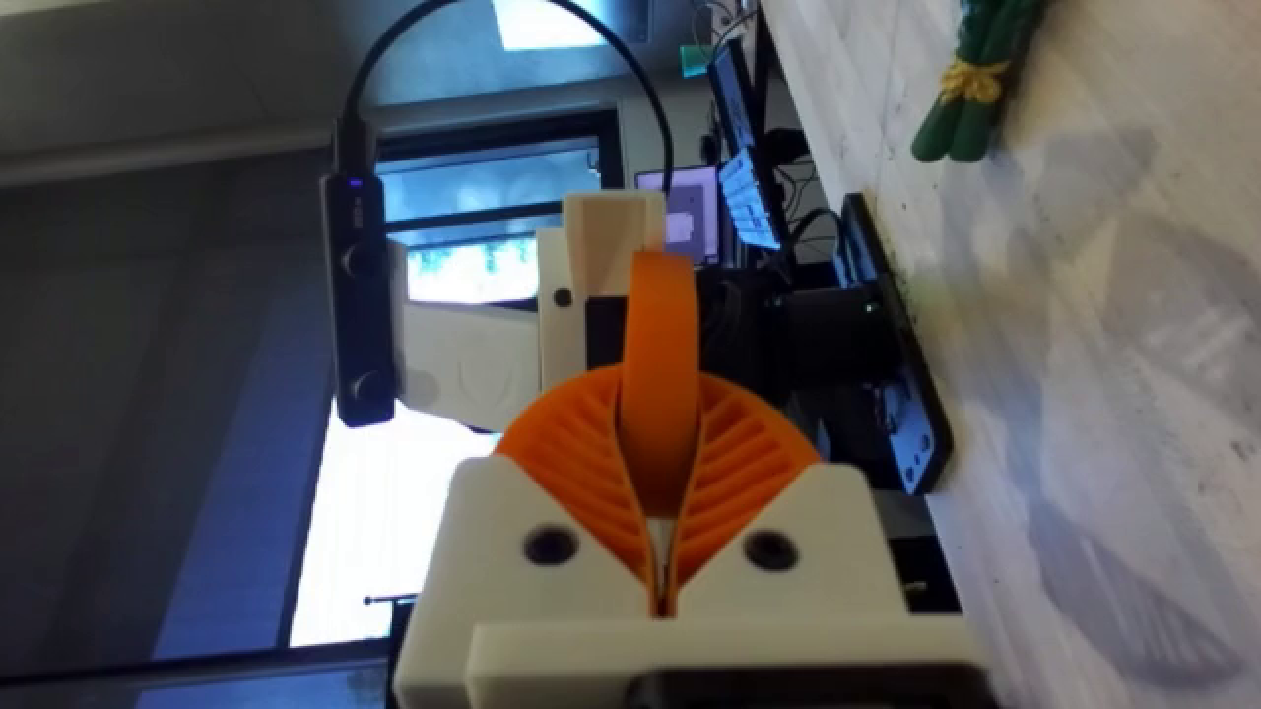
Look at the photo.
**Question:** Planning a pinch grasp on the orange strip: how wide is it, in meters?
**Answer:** The physical width of the orange strip comes out to 0.016m.

